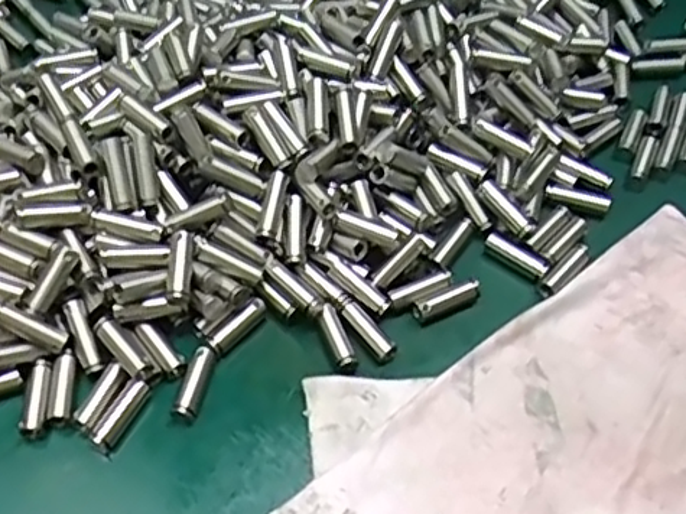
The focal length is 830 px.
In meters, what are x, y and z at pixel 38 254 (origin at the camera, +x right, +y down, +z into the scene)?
(-0.101, -0.001, 0.271)

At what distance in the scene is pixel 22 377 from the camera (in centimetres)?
26.6

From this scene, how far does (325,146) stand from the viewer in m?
0.301

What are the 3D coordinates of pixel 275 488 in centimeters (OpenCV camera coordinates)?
(-2.1, 7.0, 25.2)

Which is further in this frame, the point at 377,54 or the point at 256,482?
the point at 377,54

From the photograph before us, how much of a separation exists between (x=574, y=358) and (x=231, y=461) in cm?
11.9

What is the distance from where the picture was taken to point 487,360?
28.2 centimetres

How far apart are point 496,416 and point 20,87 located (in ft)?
0.731

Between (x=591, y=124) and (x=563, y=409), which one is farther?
(x=591, y=124)

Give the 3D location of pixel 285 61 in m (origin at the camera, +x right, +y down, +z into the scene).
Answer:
(-0.022, -0.075, 0.319)

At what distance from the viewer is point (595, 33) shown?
0.377 m

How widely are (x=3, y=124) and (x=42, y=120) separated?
0.017m

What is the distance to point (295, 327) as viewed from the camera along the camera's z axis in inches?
11.32

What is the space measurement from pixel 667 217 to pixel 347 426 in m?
0.148

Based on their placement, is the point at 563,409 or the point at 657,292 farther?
the point at 657,292

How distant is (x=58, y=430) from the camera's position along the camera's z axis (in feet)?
0.854

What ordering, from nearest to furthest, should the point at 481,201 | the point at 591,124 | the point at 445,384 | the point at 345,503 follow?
1. the point at 345,503
2. the point at 445,384
3. the point at 481,201
4. the point at 591,124

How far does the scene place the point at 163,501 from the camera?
250 millimetres

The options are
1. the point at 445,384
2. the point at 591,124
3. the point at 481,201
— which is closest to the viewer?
the point at 445,384

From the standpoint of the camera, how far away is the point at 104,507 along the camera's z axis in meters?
0.247

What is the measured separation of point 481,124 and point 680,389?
0.119 metres

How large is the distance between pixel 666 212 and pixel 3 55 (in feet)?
0.922

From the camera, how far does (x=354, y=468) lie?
255mm
